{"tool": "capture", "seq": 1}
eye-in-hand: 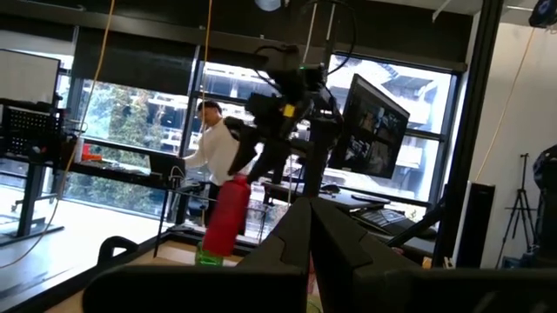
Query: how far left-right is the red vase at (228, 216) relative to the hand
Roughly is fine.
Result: Left 96 mm
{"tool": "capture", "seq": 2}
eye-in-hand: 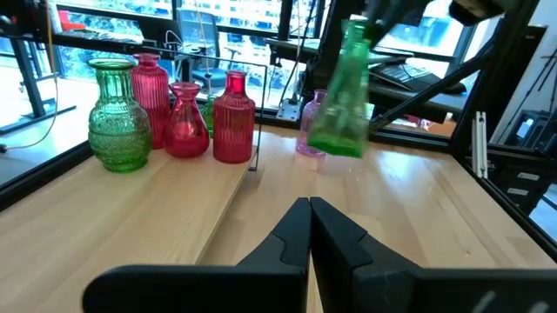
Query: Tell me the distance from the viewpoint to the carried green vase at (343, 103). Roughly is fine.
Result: ~275 mm
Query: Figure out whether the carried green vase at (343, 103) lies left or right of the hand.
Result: Right
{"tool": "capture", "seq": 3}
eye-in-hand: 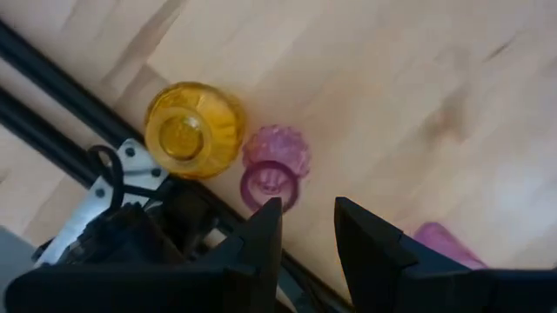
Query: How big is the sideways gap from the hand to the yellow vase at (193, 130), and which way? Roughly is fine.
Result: Left 67 mm
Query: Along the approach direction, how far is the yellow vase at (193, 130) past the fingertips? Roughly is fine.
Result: ~81 mm
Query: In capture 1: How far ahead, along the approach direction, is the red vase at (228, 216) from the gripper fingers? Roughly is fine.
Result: ~296 mm
